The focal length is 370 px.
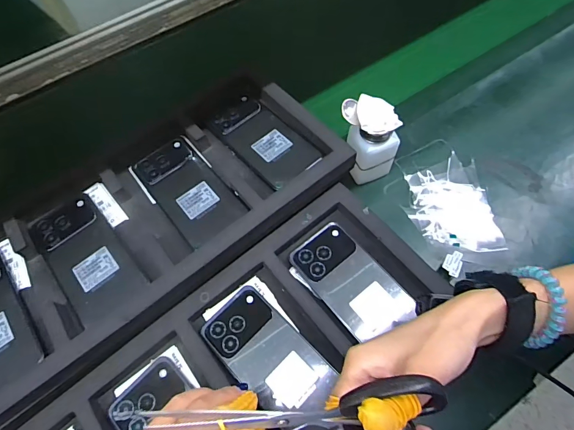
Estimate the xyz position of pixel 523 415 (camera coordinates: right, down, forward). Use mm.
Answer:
(689, 585, 1068)

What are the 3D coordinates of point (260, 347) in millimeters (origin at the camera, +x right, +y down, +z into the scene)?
(-28, 138, 381)

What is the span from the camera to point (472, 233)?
482 millimetres

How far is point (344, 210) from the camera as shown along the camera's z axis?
0.444 m

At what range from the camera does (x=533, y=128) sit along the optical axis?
1.875ft

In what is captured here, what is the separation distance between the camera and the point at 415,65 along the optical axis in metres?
0.621

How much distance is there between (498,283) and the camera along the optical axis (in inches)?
10.34

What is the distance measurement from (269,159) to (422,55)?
0.390m

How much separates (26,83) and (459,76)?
0.761 m

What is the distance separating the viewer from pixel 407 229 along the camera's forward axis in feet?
1.608

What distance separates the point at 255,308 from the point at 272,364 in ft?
0.195

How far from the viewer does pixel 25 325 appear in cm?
37.0

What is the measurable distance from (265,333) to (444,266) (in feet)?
0.776

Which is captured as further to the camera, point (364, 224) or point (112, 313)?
point (364, 224)

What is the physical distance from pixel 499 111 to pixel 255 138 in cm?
39.4

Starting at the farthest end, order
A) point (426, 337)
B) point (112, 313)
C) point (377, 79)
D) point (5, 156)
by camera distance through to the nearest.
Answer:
point (5, 156), point (377, 79), point (112, 313), point (426, 337)

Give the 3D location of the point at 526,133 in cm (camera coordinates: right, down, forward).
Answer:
(36.9, -12.6, 56.5)

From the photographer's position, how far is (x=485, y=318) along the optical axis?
24.6cm

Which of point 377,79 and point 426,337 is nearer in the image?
point 426,337

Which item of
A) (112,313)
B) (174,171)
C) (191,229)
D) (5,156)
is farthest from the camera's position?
(5,156)

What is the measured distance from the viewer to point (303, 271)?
0.418 meters

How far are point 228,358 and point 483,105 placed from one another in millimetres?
521

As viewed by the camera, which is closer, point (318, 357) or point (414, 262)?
point (318, 357)
